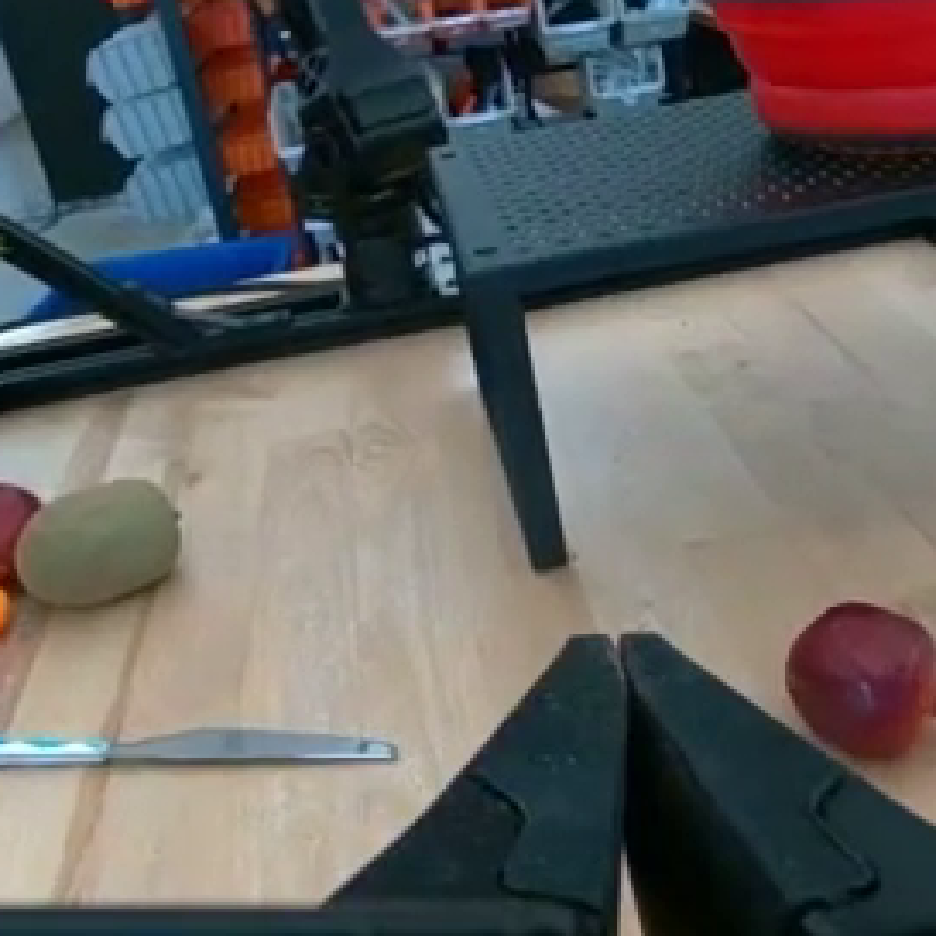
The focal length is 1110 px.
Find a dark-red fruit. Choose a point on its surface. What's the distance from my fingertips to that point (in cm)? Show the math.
Where the fingertips would meet: at (612, 677), depth ≈ 10.9 cm
Dark-red fruit: at (876, 690), depth ≈ 33.4 cm
Ahead = object depth - fingertip depth = 33.4 - 10.9 = 22.5 cm
Right of the fingertips ≈ 10.2 cm
Down from the fingertips ≈ 4.3 cm
Total distance = sqrt(ahead^2 + right^2 + down^2) = sqrt(22.5^2 + 10.2^2 + 4.3^2) = 25.1 cm
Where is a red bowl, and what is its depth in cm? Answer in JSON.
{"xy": [920, 18], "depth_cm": 39.5}
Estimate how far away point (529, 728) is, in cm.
8.2
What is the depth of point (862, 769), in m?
0.351
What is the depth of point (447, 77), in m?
2.423
